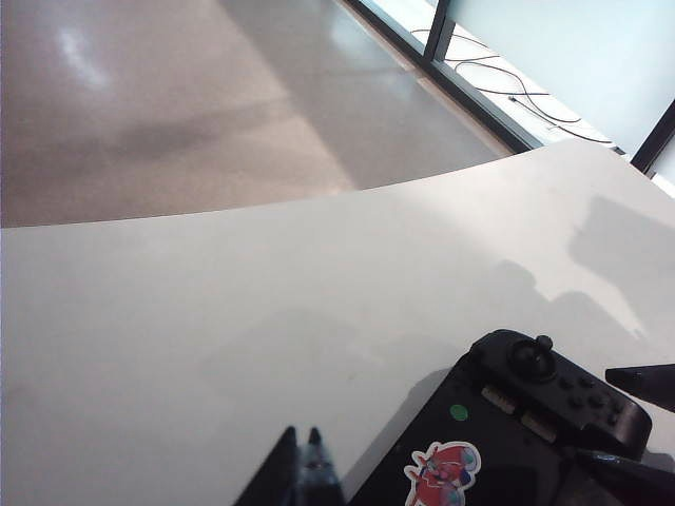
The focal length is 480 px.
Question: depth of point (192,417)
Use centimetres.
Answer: 26.9 centimetres

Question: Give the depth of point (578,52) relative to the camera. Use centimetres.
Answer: 156.4 centimetres

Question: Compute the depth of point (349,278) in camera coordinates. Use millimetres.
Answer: 361 millimetres

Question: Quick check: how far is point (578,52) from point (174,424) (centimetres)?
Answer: 172.4 centimetres

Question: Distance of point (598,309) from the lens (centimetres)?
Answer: 38.7 centimetres

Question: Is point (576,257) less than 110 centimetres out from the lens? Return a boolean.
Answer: true

